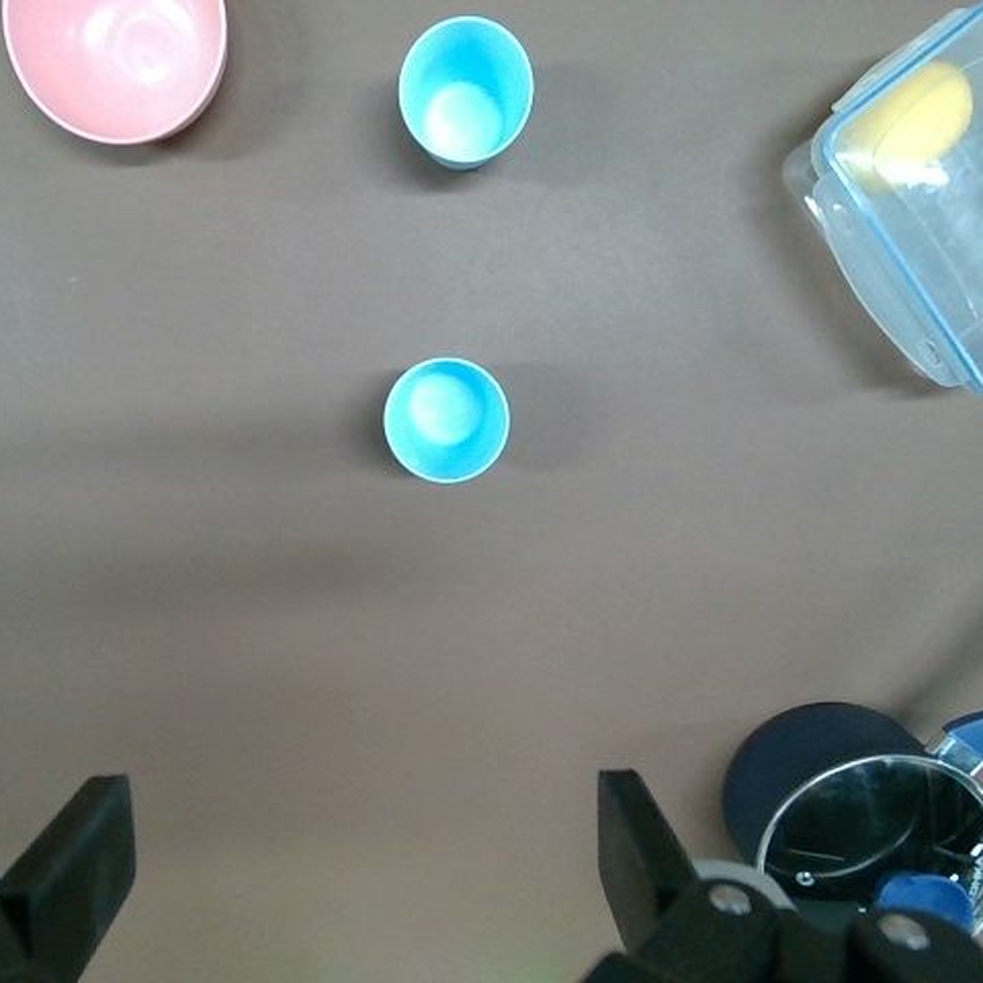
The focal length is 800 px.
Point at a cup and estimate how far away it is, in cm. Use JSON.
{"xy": [467, 76], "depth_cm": 51.0}
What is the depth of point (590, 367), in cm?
55.5
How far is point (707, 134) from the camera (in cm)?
51.9
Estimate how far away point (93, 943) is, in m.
0.132
